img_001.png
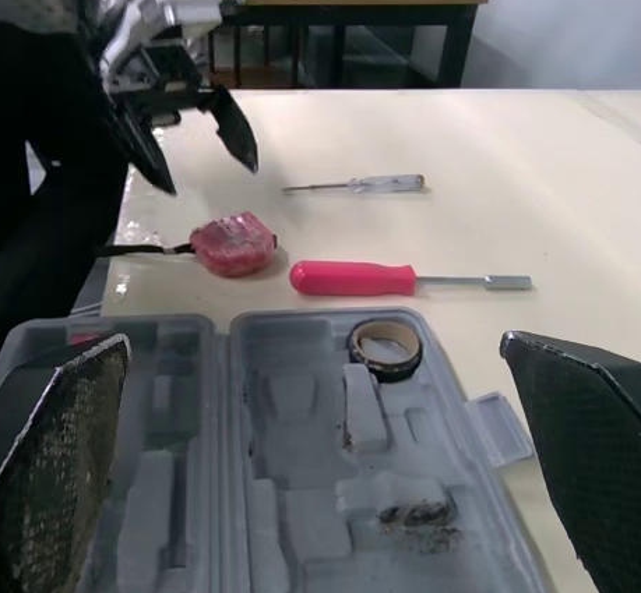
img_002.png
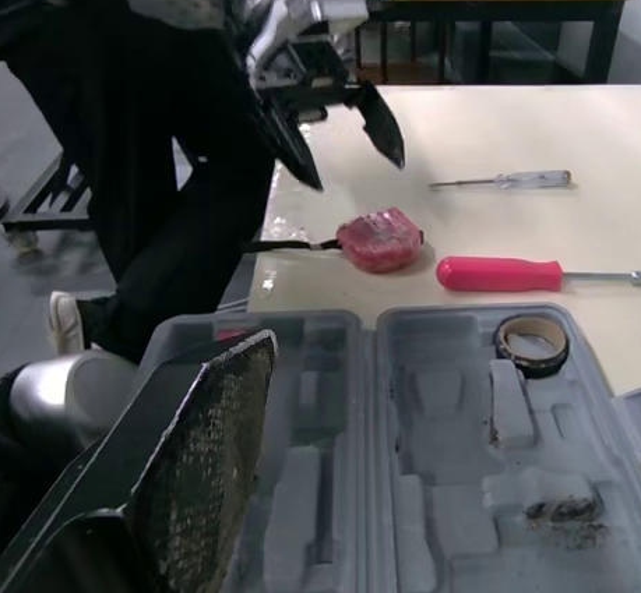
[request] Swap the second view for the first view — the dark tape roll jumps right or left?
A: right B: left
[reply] B
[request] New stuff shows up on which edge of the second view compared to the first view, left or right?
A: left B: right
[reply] A
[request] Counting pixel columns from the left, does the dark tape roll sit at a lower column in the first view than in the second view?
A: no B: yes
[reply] B
